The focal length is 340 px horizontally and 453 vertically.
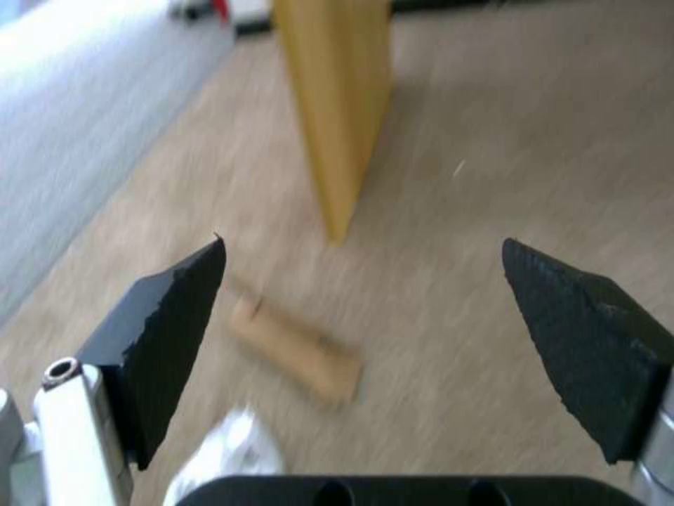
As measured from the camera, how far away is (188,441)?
43.0cm

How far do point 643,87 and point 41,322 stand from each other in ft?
3.627

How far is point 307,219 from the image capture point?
606 millimetres

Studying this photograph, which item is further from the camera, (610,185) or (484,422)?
(610,185)

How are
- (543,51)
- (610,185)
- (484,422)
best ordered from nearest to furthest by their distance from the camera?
(484,422) → (610,185) → (543,51)

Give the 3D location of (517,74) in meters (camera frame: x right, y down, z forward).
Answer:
(0.377, -0.286, 0.704)

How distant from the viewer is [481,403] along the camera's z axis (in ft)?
1.256

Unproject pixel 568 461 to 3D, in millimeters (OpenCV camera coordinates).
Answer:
(231, 155, 337)

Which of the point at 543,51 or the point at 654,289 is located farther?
the point at 543,51

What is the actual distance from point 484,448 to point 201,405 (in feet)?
1.164

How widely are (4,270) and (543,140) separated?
3.544ft

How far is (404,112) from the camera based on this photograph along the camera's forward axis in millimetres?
716

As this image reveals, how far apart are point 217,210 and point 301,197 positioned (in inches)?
6.89

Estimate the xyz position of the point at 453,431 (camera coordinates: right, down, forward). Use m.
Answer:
(0.128, 0.147, 0.374)

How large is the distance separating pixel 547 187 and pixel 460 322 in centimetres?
23.7

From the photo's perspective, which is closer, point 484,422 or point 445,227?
point 484,422

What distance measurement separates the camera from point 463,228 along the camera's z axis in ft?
1.702

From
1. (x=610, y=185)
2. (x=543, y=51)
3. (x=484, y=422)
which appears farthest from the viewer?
(x=543, y=51)

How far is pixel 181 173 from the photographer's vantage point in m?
0.774

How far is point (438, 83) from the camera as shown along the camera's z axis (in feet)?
2.451

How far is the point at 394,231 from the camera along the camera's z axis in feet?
1.792

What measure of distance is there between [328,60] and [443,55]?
45.9 cm

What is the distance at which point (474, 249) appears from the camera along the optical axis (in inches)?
19.46
